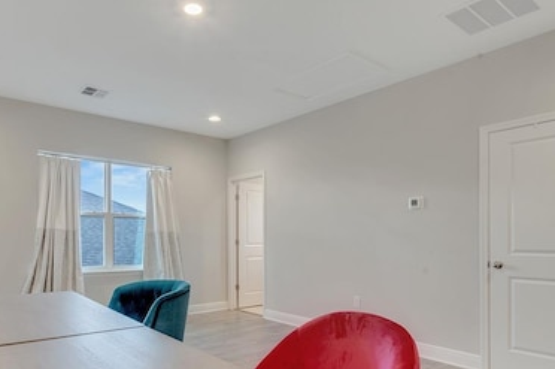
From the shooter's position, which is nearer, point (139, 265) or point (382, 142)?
point (382, 142)

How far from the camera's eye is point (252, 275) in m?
5.99

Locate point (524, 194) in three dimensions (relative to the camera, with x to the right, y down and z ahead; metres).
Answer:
(1.84, 0.11, 3.25)

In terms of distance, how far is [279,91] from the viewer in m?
4.18

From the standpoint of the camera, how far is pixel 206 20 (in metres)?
2.81

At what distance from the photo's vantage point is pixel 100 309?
1794 millimetres

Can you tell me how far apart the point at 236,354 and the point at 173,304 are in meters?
1.58

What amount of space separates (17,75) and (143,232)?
230cm

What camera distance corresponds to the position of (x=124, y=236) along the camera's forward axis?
491cm

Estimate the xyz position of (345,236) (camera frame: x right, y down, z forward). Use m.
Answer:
(0.71, 0.59, 4.35)

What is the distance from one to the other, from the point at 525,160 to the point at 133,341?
125 inches

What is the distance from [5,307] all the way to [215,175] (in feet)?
13.5

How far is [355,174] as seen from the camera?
435cm

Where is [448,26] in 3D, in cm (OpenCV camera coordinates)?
(116, -107, 310)

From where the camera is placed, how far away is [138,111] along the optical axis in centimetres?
461

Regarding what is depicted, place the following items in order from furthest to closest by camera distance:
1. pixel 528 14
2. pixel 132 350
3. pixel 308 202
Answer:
pixel 308 202, pixel 528 14, pixel 132 350

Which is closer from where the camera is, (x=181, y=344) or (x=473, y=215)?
(x=181, y=344)

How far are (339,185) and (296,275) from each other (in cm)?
122

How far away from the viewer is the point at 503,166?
3.37 meters

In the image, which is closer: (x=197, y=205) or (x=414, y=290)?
(x=414, y=290)

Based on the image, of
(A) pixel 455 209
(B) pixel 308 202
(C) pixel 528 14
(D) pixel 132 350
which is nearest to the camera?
(D) pixel 132 350

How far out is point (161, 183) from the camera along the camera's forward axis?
5164 millimetres

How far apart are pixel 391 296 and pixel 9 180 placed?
412 cm
